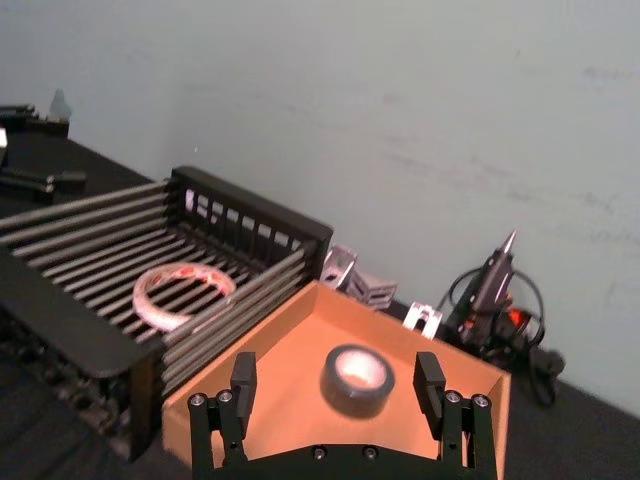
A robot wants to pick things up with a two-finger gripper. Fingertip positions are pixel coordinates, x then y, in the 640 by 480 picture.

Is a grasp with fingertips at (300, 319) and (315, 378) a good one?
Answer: No

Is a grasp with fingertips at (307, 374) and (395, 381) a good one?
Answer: Yes

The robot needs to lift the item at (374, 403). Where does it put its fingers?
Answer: [[310, 368], [399, 405]]

